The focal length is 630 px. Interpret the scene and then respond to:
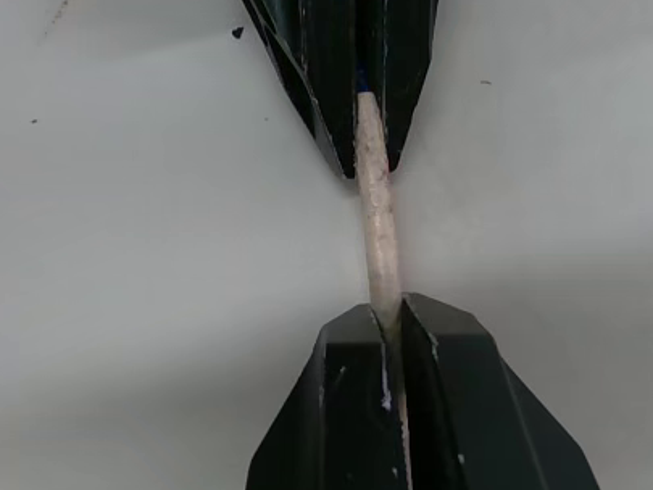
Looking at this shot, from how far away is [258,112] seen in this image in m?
0.114

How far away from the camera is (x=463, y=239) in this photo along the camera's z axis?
0.106m

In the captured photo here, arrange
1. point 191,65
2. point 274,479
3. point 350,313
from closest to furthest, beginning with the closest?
point 274,479, point 350,313, point 191,65

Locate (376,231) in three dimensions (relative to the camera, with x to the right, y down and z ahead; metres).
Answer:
(0.008, -0.002, 0.102)

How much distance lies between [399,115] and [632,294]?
0.049m

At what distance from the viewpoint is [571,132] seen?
0.112 metres

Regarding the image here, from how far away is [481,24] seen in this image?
11.7 cm

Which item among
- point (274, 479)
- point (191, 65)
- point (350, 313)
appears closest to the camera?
point (274, 479)

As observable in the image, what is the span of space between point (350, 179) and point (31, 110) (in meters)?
0.063

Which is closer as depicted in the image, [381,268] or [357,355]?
[357,355]

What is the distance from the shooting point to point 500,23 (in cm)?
11.7

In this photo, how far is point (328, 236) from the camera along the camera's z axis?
108 millimetres

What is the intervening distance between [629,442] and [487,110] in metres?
0.060

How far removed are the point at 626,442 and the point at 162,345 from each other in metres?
0.078

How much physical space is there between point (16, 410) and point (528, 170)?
3.85 inches

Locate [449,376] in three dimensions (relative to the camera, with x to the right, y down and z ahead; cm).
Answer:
(1.4, 1.5, 7.0)

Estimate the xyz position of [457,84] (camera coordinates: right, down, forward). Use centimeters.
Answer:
(2.3, -2.8, 11.3)

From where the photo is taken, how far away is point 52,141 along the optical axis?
0.119 metres

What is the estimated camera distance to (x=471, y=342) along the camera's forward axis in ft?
0.243

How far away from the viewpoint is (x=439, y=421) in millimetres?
66

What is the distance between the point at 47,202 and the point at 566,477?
9.8 centimetres

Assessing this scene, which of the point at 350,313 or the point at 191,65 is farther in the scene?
the point at 191,65

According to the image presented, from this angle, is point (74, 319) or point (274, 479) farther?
point (74, 319)
